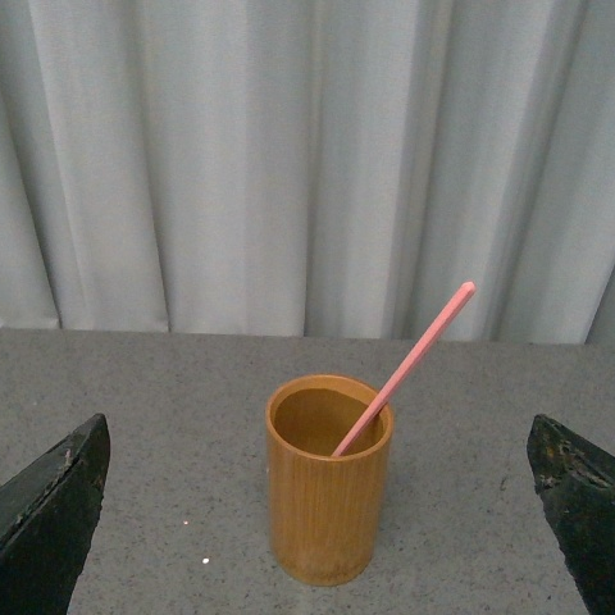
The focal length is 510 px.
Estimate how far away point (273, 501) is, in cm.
34.8
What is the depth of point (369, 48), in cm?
48.8
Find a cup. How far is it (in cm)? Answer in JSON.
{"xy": [324, 496], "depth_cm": 31.2}
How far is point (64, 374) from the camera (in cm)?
57.3
